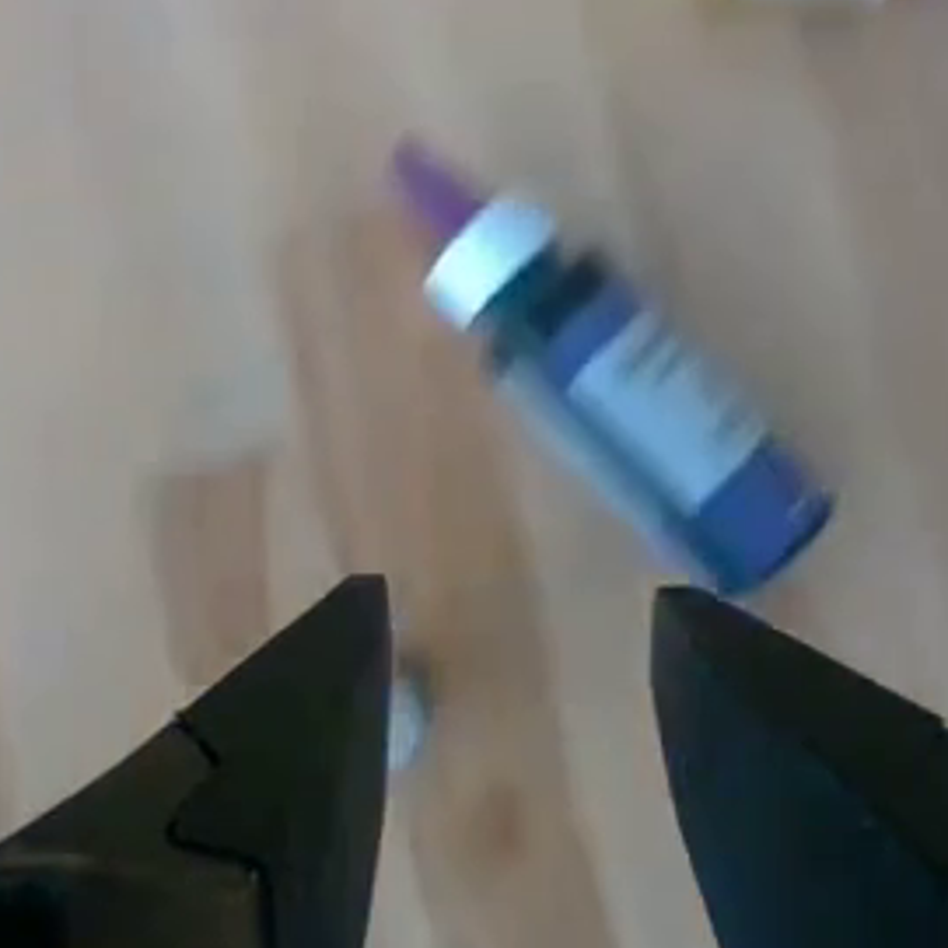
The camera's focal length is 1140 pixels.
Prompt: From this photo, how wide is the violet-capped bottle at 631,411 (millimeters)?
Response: 33 millimeters

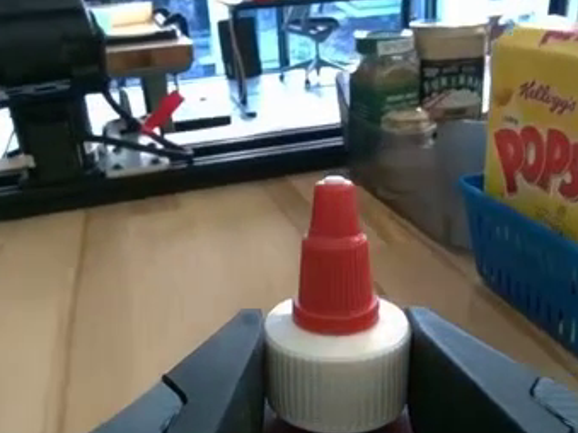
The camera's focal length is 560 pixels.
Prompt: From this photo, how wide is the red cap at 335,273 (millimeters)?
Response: 11 millimeters

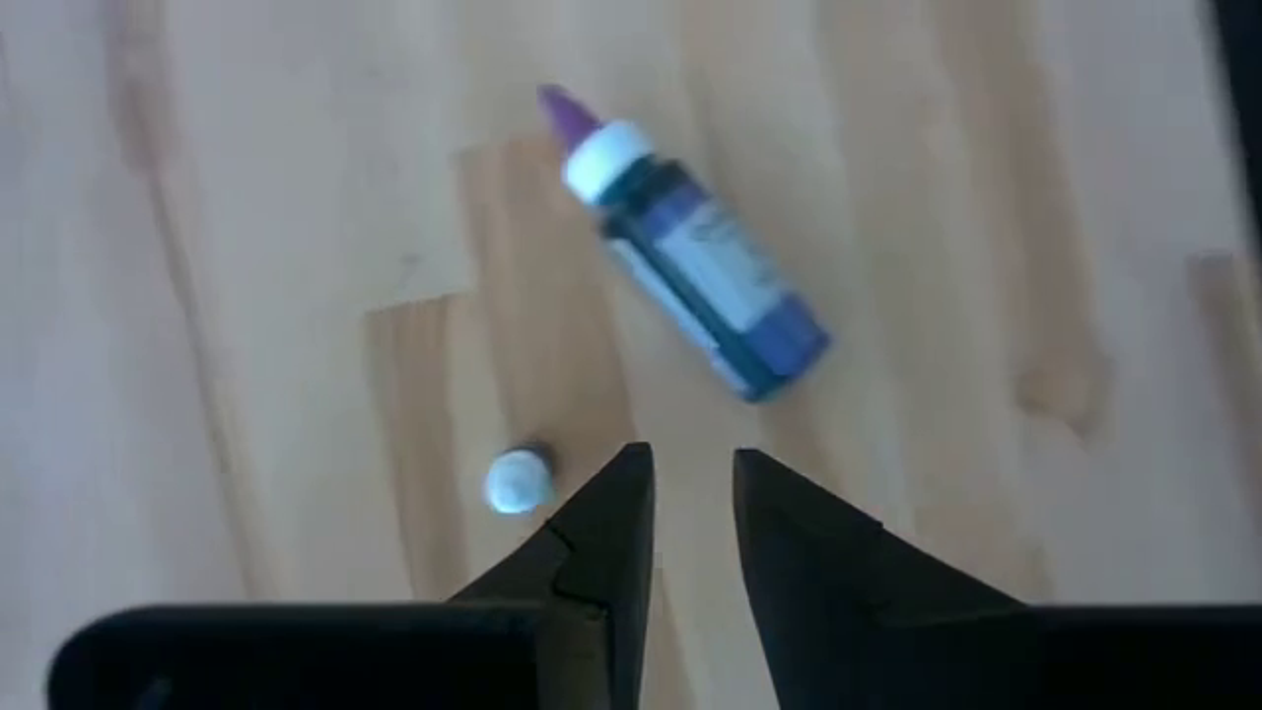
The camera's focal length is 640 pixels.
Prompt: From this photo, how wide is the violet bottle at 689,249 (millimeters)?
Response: 35 millimeters

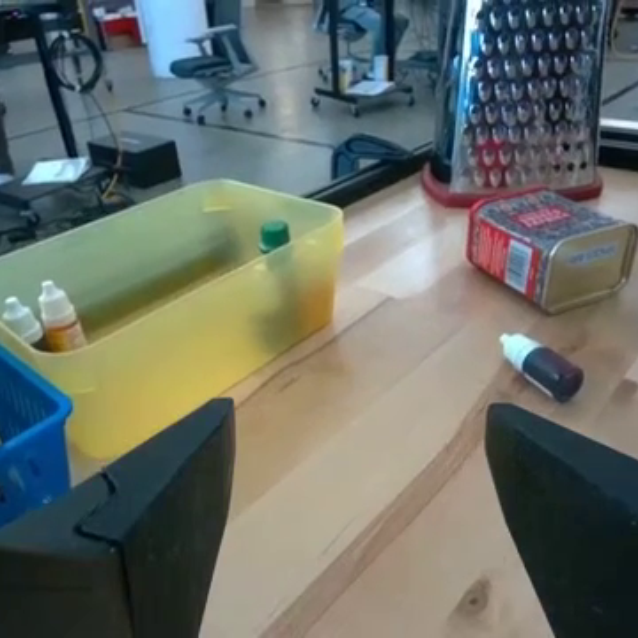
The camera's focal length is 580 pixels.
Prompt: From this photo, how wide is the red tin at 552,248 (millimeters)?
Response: 103 millimeters

